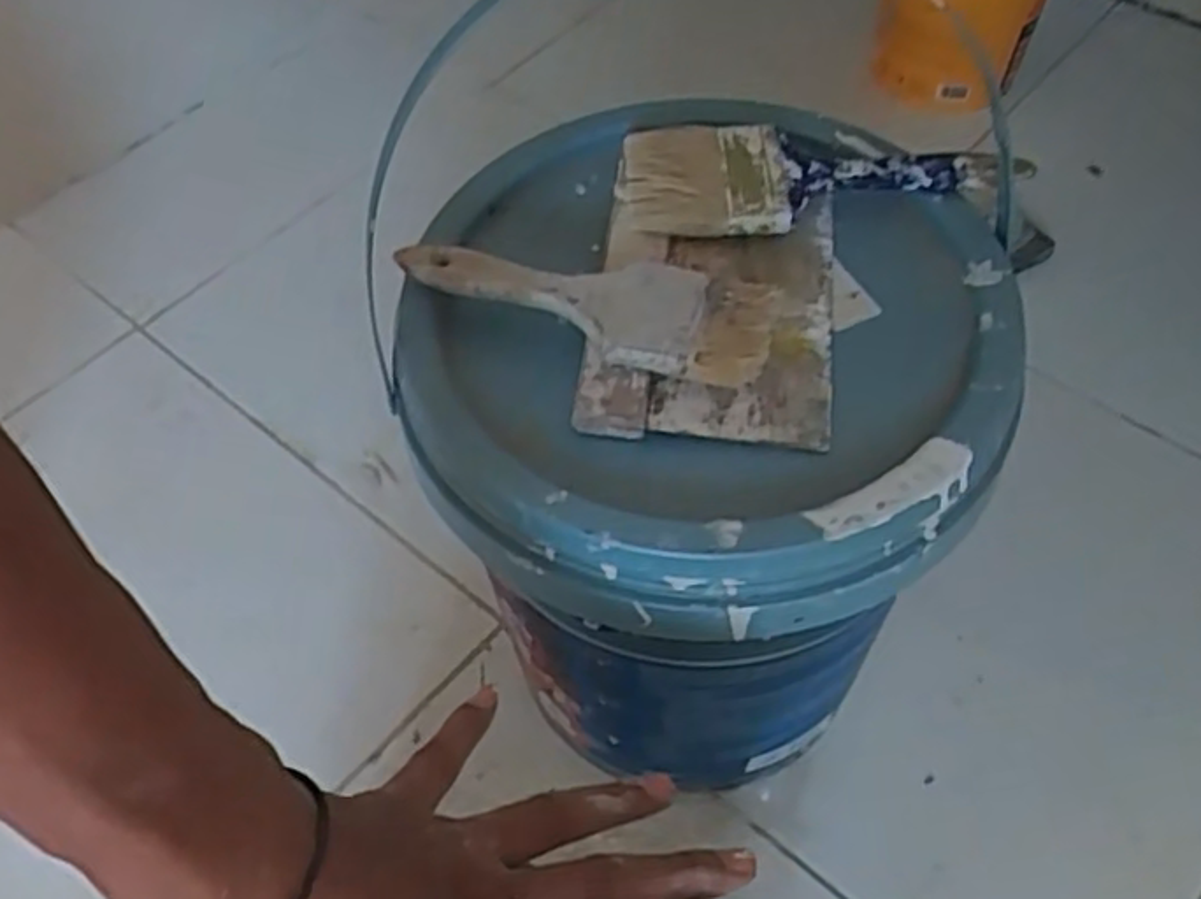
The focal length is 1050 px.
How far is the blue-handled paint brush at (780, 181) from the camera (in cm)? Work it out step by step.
Edges: (615, 181), (995, 181)
Real size across the view ≈ 20.1 cm
Size in the image = 995 - 615 = 380 px
Depth = focal length * real size / size in the image = 1050 * 20.1 / 380 = 55.5 cm
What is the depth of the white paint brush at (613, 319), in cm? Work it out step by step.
Edges: (394, 258), (770, 332)
Real size across the view ≈ 18.2 cm
Size in the image = sqrt((770 - 394)^2 + (332 - 258)^2) = 383 px
Depth = focal length * real size / size in the image = 1050 * 18.2 / 383 = 49.9 cm
